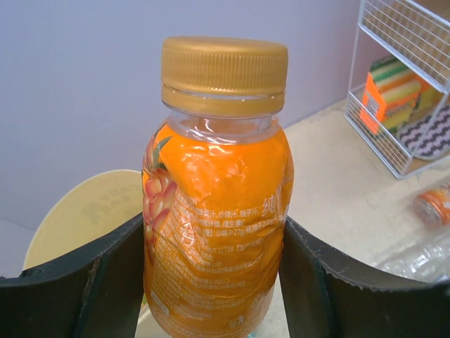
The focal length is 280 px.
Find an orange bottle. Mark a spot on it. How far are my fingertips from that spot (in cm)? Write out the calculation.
Where the fingertips would meet: pixel (214, 216), depth ~ 14.8 cm
Orange bottle: pixel (218, 168), depth ~ 8.6 cm
Forward = object depth - fingertip depth = 8.6 - 14.8 = -6.2 cm
Right of the fingertips ~ 0.5 cm
Down from the fingertips ~ -2.5 cm
Total distance = sqrt(forward**2 + right**2 + down**2) = sqrt((-6.2)**2 + 0.5**2 + (-2.5)**2) = 6.7 cm
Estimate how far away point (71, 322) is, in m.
0.067
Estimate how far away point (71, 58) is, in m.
0.389
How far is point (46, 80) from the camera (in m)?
0.398
